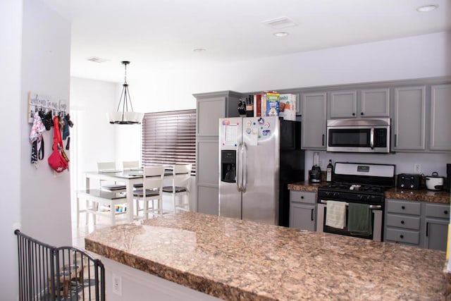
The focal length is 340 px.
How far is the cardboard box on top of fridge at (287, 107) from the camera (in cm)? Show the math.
Opposite edges: (288, 93), (288, 120)
True size ≈ 33.6 cm
Apparent size = 120 - 93 = 27 px
Distance from the camera = focal length · true size / apparent size = 340 · 33.6 / 27 = 423.1 cm
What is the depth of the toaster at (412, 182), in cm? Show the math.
Opposite edges: (396, 180), (424, 182)
True size ≈ 31.0 cm
Apparent size = √((424 - 396)² + (182 - 180)²) = 28 px
Distance from the camera = focal length · true size / apparent size = 340 · 31.0 / 28 = 376.4 cm
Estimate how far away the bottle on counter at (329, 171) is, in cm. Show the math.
Opposite edges: (330, 159), (328, 181)
True size ≈ 29.3 cm
Apparent size = √((330 - 328)² + (181 - 159)²) = 22 px
Distance from the camera = focal length · true size / apparent size = 340 · 29.3 / 22 = 452.8 cm
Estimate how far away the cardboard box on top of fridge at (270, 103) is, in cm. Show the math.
Opposite edges: (270, 92), (270, 116)
True size ≈ 28.9 cm
Apparent size = 116 - 92 = 24 px
Distance from the camera = focal length · true size / apparent size = 340 · 28.9 / 24 = 409.4 cm
